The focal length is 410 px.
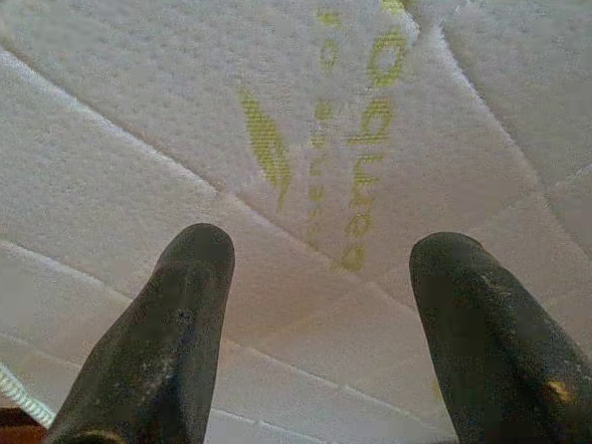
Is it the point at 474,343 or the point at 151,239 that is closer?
the point at 474,343

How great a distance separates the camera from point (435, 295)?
0.087 meters

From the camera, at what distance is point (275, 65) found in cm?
12.7

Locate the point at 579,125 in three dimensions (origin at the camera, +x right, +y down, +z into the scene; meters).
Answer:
(0.100, -0.034, 0.142)

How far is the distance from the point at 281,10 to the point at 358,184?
71 mm

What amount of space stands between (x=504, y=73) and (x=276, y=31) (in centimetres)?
7.3

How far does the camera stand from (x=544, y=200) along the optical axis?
0.168 m

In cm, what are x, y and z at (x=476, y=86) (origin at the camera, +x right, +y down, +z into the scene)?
(5.9, -4.4, 13.2)

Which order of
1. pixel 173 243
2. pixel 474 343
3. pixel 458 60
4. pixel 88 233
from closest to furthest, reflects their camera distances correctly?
1. pixel 474 343
2. pixel 173 243
3. pixel 458 60
4. pixel 88 233

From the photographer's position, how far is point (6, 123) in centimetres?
14.1

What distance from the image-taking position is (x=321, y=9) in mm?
115

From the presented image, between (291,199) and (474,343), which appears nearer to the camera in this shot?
(474,343)

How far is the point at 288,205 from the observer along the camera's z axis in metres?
0.169

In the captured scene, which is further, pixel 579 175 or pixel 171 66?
pixel 579 175

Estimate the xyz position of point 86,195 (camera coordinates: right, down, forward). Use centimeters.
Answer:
(-8.5, -1.1, 16.4)

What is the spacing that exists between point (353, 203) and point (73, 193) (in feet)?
0.374

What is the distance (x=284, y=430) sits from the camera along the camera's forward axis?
0.372 metres

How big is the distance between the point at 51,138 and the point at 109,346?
115 millimetres

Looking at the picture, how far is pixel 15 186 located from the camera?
0.161 metres

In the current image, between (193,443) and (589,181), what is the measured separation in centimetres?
17.2

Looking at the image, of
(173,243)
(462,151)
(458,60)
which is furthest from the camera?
(462,151)

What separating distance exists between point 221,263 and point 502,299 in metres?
0.055

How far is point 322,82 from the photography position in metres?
0.131
